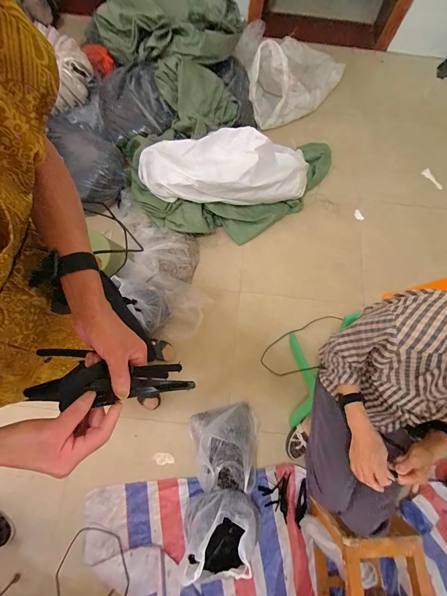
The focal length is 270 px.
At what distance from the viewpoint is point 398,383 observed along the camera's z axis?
0.61 m

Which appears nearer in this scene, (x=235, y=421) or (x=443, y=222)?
(x=235, y=421)

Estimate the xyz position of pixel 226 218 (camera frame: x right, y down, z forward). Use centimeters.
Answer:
(1.7, -40.0, 134.4)

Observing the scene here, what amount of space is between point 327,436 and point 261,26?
2064 mm

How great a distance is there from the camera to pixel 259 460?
1095 mm

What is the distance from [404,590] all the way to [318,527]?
43.3cm

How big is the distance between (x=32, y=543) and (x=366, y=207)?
2.10m

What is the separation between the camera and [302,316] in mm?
1249

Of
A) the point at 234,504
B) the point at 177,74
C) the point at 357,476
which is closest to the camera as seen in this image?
the point at 357,476

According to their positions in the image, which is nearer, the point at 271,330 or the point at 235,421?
the point at 235,421

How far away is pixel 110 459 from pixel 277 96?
2.08 meters

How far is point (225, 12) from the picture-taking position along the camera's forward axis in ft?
4.59

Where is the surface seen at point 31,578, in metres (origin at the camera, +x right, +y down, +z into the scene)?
(-0.681, 0.992, 0.951)

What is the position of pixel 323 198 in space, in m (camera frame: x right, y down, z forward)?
(0.547, -0.542, 1.464)

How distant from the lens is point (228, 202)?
130.6 centimetres

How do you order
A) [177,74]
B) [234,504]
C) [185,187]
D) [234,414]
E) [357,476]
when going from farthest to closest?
[177,74], [185,187], [234,414], [234,504], [357,476]

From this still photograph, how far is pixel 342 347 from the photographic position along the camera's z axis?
2.214ft

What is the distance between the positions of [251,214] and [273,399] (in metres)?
0.89

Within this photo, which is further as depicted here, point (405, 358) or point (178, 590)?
point (178, 590)

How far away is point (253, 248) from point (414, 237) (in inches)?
34.25

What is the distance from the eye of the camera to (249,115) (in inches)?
57.14

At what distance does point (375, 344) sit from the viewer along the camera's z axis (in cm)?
56.6

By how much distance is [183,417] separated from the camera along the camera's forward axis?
43.93 inches
